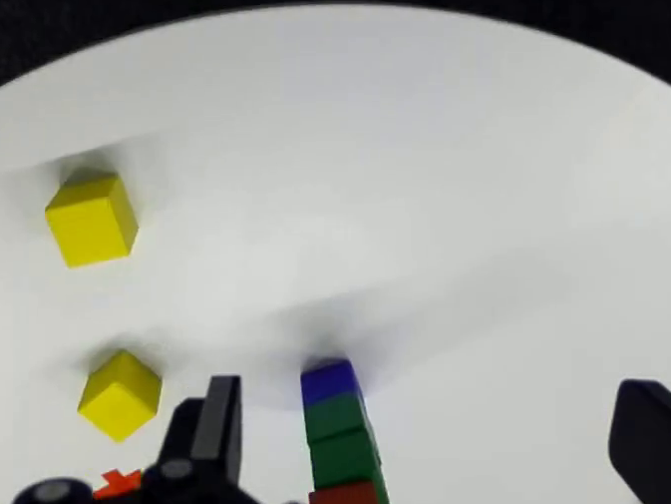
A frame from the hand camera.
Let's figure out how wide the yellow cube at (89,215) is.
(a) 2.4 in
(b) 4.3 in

(a)

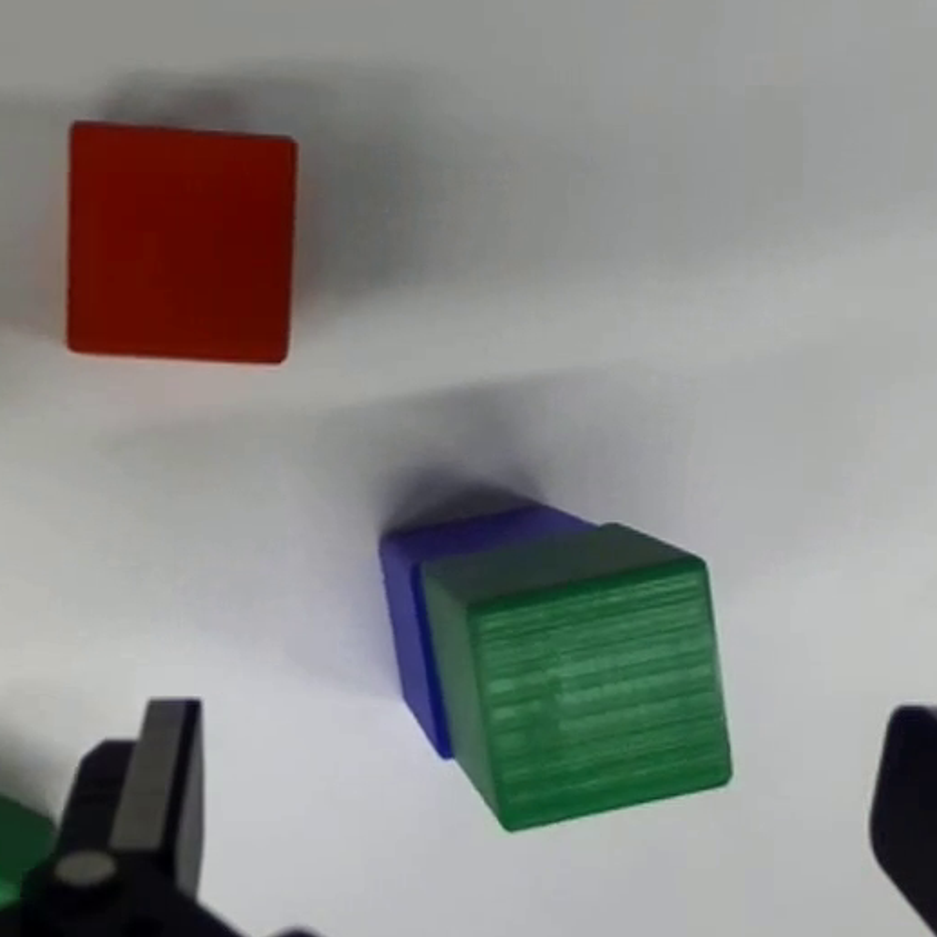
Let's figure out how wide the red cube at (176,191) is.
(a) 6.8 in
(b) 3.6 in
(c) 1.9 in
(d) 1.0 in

(c)

